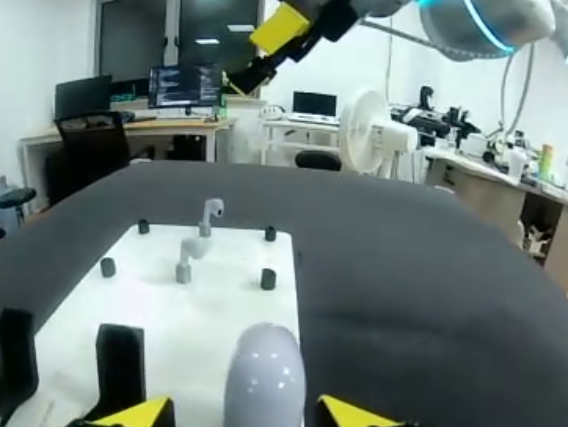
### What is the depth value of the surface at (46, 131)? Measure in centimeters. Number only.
218.3

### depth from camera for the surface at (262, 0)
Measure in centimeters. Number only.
247.7

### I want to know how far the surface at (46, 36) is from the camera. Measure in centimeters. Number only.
207.3

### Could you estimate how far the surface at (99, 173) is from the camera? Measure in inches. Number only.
68.2

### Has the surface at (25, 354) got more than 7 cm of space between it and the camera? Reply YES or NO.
YES

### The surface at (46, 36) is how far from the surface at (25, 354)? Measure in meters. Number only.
3.243

